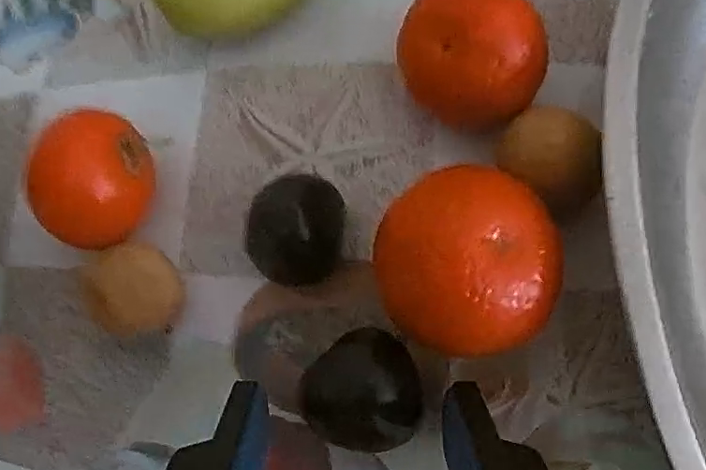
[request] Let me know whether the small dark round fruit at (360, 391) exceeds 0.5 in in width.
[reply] yes
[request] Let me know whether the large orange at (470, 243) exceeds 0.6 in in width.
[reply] yes
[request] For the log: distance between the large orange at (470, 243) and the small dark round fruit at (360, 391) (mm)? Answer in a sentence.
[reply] The distance separating the large orange at (470, 243) and the small dark round fruit at (360, 391) is roughly 38 mm.
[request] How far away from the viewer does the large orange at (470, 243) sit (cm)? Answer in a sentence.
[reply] The distance between the lens and the large orange at (470, 243) is 10.6 cm.
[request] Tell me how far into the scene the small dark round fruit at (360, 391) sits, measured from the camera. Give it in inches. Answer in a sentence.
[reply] From where the picture was taken, the small dark round fruit at (360, 391) is about 4.6 in away.
